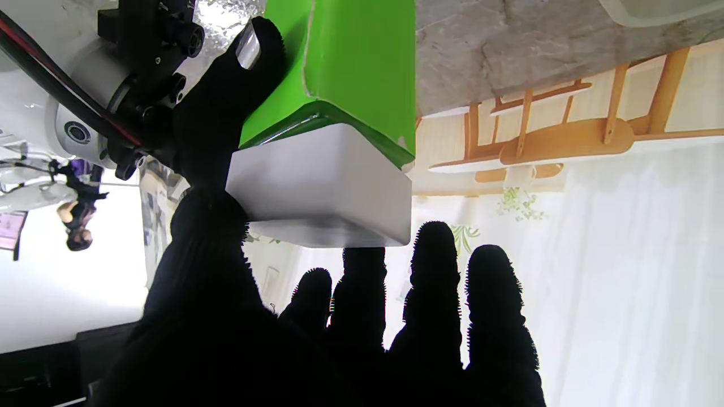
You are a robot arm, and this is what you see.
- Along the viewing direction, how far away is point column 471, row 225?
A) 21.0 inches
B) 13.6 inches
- A) 21.0 inches
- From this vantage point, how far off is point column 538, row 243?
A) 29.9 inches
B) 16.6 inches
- B) 16.6 inches
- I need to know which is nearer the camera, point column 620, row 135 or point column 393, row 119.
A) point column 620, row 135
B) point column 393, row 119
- B) point column 393, row 119
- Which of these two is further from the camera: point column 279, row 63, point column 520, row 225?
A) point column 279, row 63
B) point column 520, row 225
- B) point column 520, row 225
